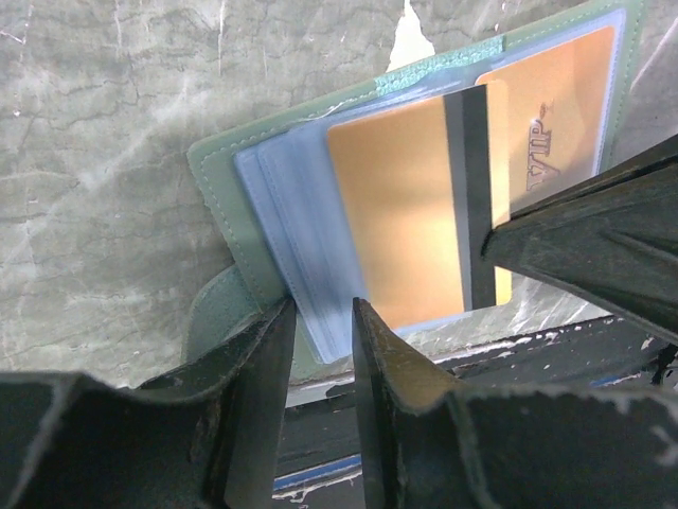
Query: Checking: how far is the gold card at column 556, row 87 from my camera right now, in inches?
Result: Maybe 6 in.
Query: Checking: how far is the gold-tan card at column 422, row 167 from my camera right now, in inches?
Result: Maybe 5 in.
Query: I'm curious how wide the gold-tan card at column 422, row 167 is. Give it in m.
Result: roughly 0.06 m
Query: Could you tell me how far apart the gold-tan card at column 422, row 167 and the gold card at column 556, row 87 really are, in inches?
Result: Looks like 2 in.
